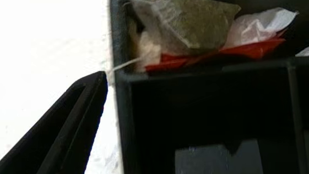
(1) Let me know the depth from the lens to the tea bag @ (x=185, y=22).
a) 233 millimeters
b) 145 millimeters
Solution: b
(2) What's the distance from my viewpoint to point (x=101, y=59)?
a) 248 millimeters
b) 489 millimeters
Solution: a
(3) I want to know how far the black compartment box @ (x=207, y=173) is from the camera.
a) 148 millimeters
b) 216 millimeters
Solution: b
